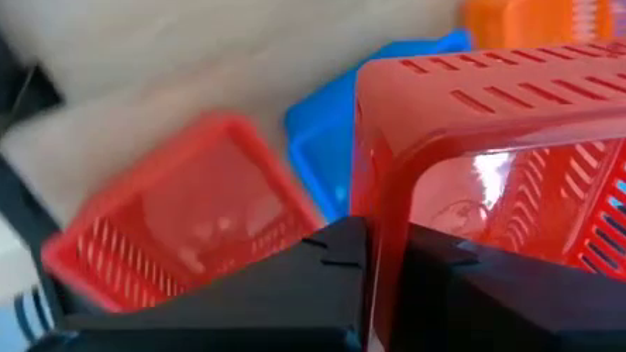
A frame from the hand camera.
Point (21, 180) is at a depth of 24.8 cm.
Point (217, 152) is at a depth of 25.8 cm.
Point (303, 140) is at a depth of 24.6 cm.
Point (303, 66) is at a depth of 28.2 cm.
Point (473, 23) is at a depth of 28.7 cm.
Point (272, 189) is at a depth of 28.5 cm.
